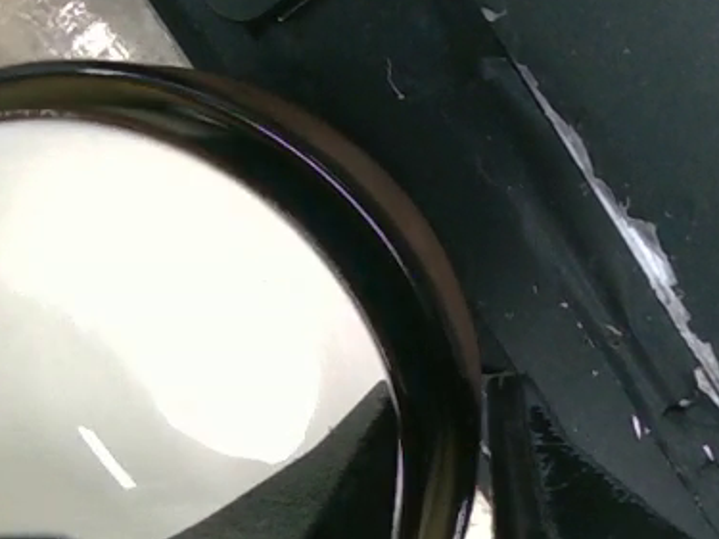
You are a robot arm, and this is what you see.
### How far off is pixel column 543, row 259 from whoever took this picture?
18.9 centimeters

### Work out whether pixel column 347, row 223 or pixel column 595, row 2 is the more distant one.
pixel column 595, row 2

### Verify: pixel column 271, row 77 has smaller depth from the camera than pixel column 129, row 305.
no

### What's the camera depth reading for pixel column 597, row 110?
17.4 centimeters

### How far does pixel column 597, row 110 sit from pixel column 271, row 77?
7.6 centimeters

